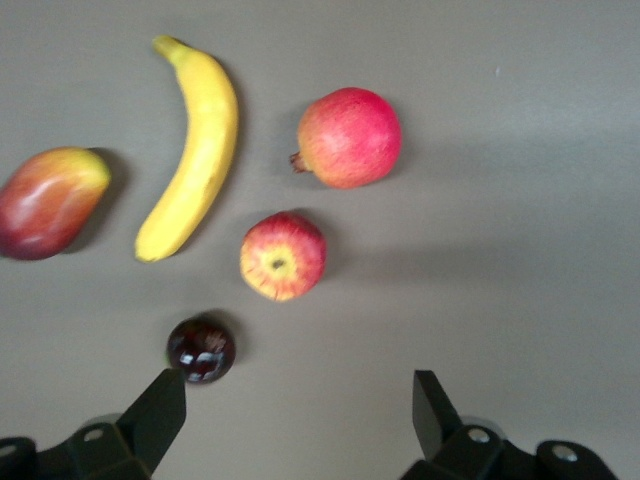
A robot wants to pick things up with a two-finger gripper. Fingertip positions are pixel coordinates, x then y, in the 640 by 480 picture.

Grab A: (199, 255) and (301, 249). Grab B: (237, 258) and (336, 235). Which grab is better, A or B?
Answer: B

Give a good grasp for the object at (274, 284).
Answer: [[240, 222], [332, 278]]

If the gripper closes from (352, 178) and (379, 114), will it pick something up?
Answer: No

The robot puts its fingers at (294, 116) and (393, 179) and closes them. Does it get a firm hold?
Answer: Yes

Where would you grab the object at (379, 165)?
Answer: [[292, 125], [406, 155]]

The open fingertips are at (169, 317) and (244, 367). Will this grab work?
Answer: Yes

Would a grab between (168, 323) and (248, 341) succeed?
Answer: Yes

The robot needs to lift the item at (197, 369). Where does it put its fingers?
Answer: [[170, 316], [243, 367]]

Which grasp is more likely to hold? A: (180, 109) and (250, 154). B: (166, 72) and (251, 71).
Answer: A

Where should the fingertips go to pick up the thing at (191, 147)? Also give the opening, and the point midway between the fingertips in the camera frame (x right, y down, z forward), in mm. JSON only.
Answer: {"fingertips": [[178, 155], [246, 163]], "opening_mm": 60, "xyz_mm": [-97, -74, 337]}

